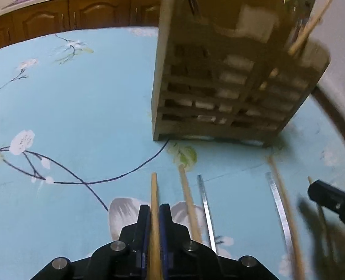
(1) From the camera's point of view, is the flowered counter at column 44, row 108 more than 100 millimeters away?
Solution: yes
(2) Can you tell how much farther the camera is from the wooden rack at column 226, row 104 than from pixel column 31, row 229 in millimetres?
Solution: 55 millimeters
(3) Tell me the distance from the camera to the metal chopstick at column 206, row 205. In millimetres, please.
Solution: 147 millimeters
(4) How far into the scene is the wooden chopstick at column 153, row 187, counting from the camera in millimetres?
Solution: 147 millimeters
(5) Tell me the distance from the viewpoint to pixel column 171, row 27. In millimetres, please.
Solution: 101 millimeters
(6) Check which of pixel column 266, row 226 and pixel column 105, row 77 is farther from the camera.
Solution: pixel column 105, row 77
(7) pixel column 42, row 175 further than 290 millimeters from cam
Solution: no
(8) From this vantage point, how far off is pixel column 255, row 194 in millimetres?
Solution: 164 millimeters
